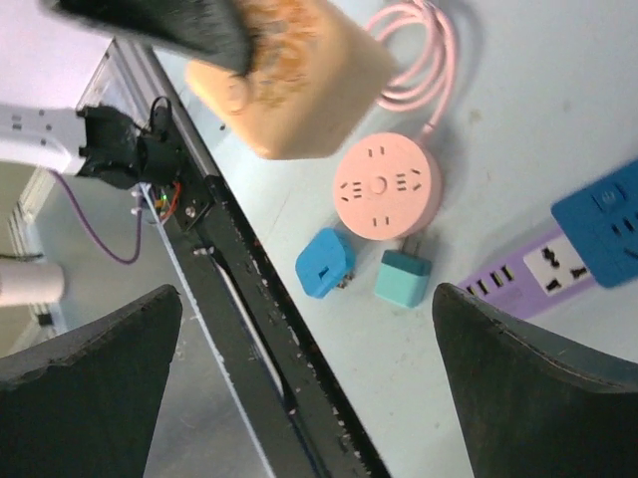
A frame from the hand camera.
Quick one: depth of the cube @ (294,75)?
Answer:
14.8 cm
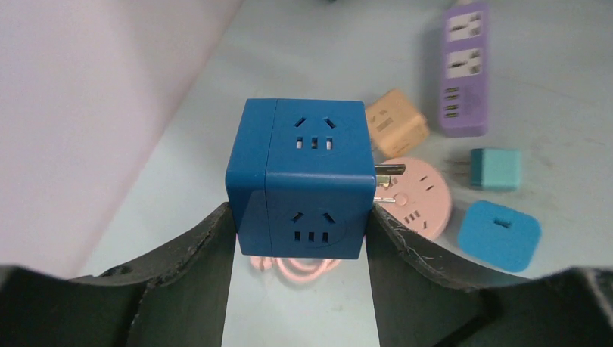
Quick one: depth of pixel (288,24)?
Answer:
57.7 cm
